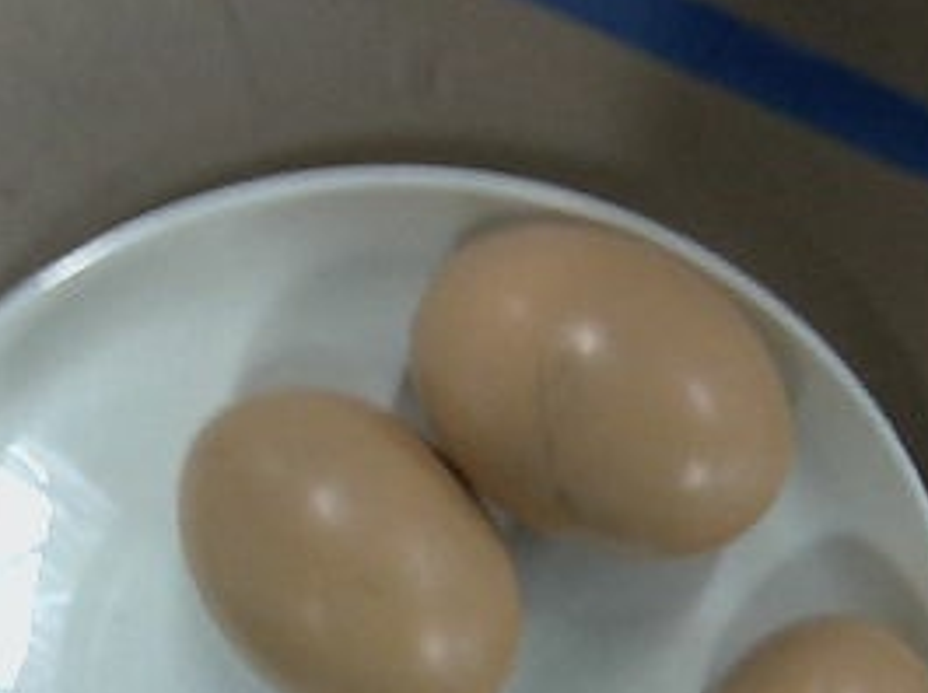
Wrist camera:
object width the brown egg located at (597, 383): 5 cm
